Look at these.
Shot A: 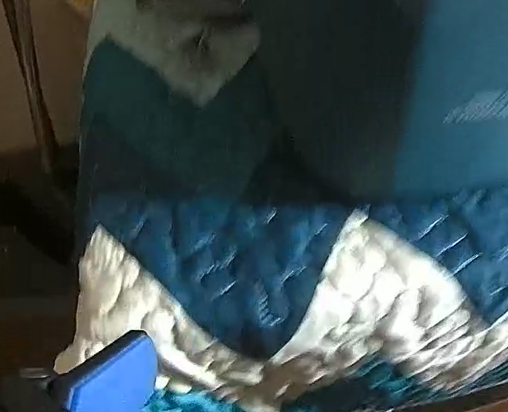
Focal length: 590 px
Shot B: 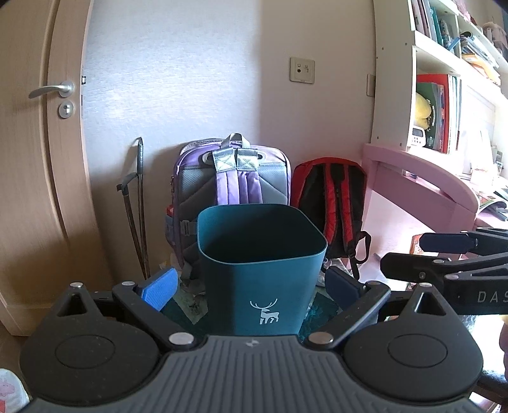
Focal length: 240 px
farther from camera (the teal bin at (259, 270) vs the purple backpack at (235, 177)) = The purple backpack
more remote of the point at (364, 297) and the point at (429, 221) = The point at (429, 221)
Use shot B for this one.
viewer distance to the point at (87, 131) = 0.609 m
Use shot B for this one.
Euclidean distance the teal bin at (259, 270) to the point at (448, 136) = 0.761 m
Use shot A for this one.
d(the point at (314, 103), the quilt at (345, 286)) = 0.097 m
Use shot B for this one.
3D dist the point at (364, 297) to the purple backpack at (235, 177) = 0.481 m
